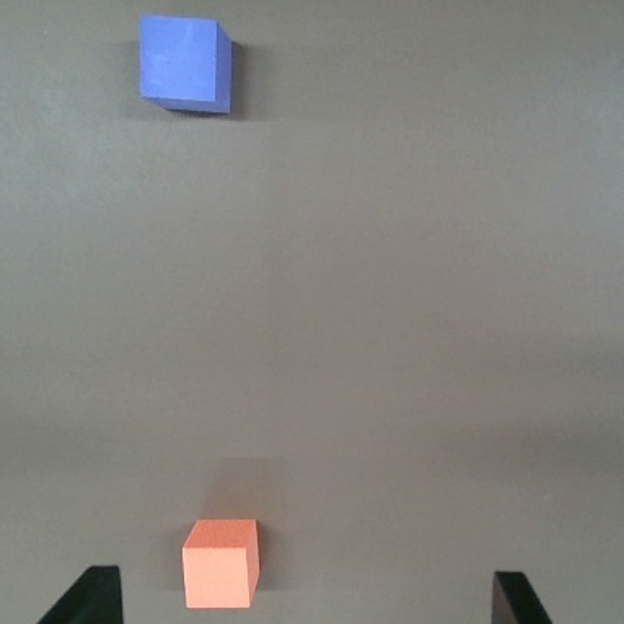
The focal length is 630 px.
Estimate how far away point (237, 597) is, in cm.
59.6
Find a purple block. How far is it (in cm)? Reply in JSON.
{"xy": [186, 65], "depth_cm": 49.1}
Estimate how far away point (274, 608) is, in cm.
66.2
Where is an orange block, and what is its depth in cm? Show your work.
Pixel: (220, 561)
Opposite edges: (220, 518), (220, 608)
Size in pixels = 608 - 518 = 90 px
True size ≈ 8.4 cm
Depth = focal length × true size / size in pixels = 630 × 8.4 / 90 = 58.8 cm
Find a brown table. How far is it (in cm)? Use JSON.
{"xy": [562, 285], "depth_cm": 58.6}
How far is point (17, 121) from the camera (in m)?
0.55
